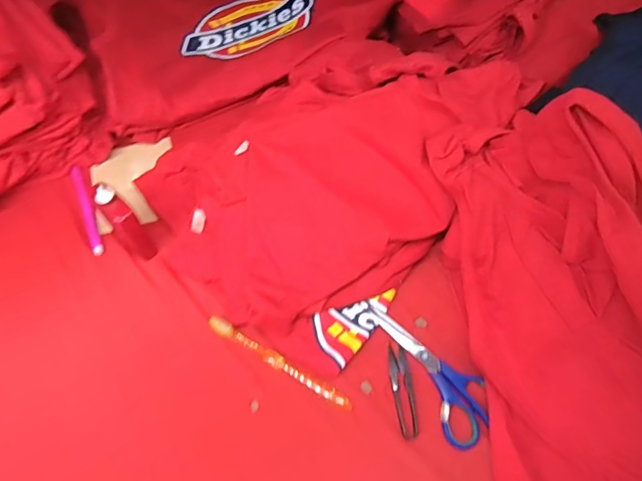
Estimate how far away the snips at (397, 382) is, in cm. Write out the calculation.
Opposite edges: (391, 345), (410, 440)
True size parallel to the image plane ≈ 10.4 cm
Size in the image = sqrt((410 - 391)^2 + (440 - 345)^2) = 97 px
Focal length ≈ 440 px
Depth = focal length * true size / size in the image = 440 * 10.4 / 97 = 47.2 cm
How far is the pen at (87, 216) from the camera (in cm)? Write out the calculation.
Opposite edges: (76, 166), (99, 256)
True size parallel to the image plane ≈ 11.4 cm
Size in the image = sqrt((99 - 76)^2 + (256 - 166)^2) = 93 px
Depth = focal length * true size / size in the image = 440 * 11.4 / 93 = 53.9 cm
